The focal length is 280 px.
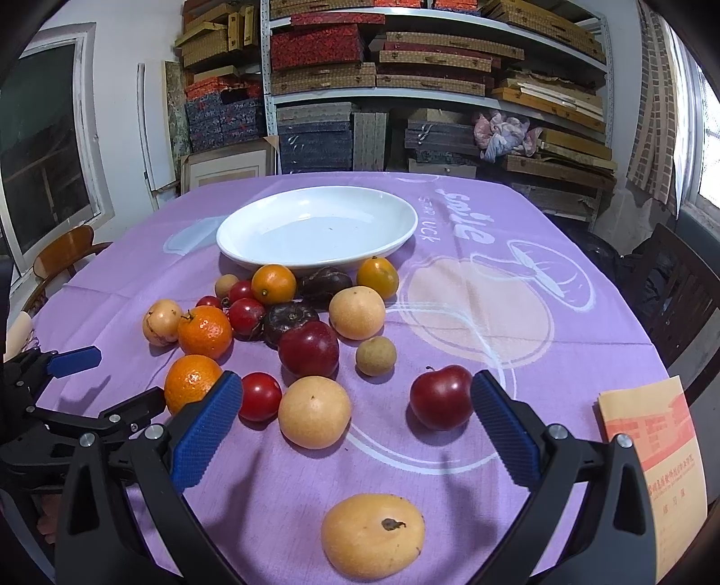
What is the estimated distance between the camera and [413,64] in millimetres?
940

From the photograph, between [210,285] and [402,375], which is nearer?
[402,375]

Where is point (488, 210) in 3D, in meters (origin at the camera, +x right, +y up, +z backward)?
(0.252, 0.161, -0.460)

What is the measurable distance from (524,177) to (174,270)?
4.824 feet

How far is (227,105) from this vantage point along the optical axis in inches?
47.34

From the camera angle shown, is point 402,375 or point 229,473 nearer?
point 229,473

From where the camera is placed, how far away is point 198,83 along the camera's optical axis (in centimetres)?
111.1

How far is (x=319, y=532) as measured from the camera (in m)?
0.10

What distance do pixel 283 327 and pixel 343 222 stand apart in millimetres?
227

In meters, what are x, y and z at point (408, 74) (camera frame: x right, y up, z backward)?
(0.256, 1.063, -0.995)

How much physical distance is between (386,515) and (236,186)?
77.1 cm

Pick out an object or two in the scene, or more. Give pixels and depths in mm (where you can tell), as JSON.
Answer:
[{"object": "dark stem scar", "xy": [391, 524], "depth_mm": 86}, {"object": "small red cherry tomato", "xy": [260, 396], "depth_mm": 150}, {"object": "pale yellow round fruit", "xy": [314, 412], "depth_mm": 138}, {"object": "oval white ceramic dish", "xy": [252, 251]}]

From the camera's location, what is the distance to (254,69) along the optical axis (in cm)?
136.0

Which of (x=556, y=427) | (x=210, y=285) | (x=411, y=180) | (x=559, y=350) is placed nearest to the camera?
(x=556, y=427)

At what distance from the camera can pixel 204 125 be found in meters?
1.27

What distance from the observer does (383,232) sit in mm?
351

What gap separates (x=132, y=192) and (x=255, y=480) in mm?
1609

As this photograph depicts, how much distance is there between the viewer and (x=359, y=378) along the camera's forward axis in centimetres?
18.7
